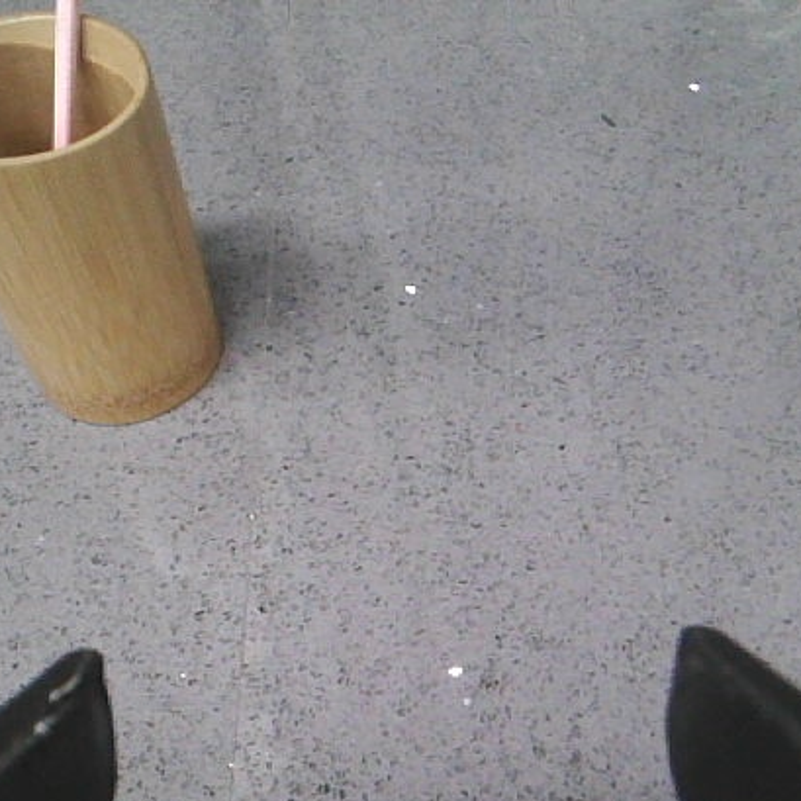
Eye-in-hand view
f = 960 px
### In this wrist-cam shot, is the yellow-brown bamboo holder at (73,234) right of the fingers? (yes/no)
No

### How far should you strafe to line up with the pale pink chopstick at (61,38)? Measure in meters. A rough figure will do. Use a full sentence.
The left-right offset of the pale pink chopstick at (61,38) with respect to the end effector is 0.11 m to the left.

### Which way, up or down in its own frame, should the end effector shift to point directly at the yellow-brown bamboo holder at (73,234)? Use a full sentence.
In gripper coordinates, pointing straight at the yellow-brown bamboo holder at (73,234) requires the gripper to move up.

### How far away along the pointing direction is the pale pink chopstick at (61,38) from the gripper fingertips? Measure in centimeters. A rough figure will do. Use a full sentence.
Projected onto the approach axis, the distance from the fingertips to the pale pink chopstick at (61,38) comes to 25 cm.

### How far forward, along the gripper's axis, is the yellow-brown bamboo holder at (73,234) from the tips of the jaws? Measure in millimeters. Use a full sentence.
Only counting the approach direction, the yellow-brown bamboo holder at (73,234) is forward of the fingertip plane by 212 mm.

